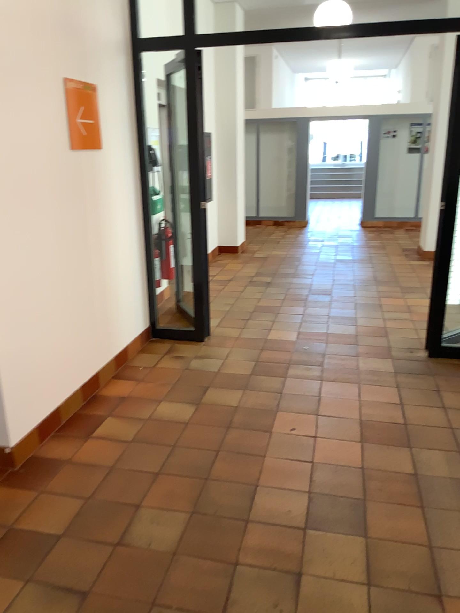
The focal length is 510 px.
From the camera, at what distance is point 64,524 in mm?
2230

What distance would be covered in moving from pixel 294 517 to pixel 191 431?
0.90 m

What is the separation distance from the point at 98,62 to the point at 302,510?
9.84ft

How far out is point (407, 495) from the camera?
2367 millimetres

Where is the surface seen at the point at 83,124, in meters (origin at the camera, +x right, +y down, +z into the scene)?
(-0.91, -1.10, 3.20)

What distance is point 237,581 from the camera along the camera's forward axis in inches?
75.5

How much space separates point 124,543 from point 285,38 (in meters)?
3.29

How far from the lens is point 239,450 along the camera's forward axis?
2.77 metres

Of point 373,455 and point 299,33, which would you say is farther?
point 299,33

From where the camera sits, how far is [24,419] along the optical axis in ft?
8.95

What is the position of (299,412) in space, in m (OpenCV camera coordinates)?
(0.44, 0.70, 3.18)

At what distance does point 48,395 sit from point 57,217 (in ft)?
3.41

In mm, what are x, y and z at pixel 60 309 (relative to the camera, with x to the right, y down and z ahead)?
(-1019, 55, 3064)

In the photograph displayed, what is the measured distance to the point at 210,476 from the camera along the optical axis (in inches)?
100

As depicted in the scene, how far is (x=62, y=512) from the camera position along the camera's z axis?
2.31 meters

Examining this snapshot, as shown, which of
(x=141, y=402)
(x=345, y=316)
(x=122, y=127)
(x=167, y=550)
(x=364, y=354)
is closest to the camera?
(x=167, y=550)

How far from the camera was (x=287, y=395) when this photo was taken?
340 cm

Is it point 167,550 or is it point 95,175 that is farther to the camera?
point 95,175

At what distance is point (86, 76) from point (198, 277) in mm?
1736

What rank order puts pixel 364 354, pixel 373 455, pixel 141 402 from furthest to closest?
pixel 364 354
pixel 141 402
pixel 373 455

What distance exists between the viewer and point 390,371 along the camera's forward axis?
3730 millimetres

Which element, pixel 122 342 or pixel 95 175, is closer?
pixel 95 175

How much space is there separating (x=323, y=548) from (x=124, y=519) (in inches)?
34.2
